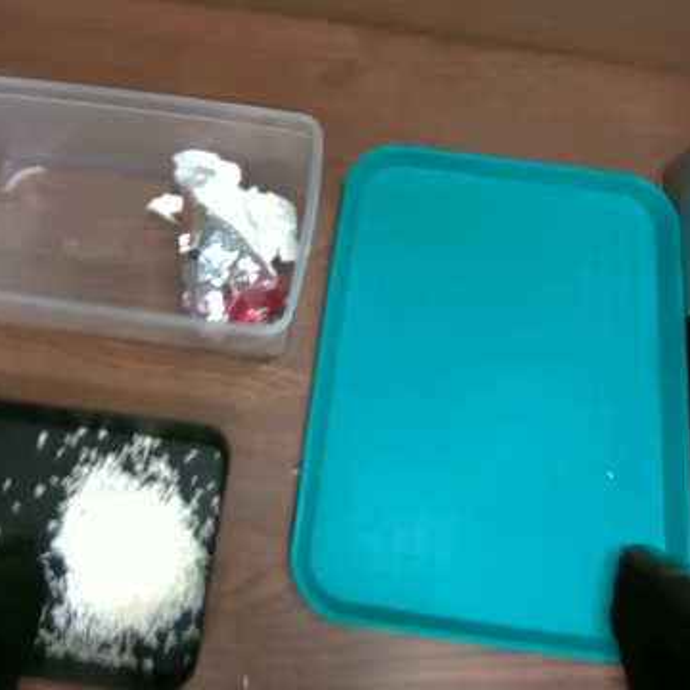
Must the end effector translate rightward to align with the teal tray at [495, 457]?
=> yes
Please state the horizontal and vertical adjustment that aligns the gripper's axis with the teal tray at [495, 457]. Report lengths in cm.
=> 13cm right / 23cm down
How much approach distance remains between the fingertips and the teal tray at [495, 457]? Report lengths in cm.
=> around 34cm
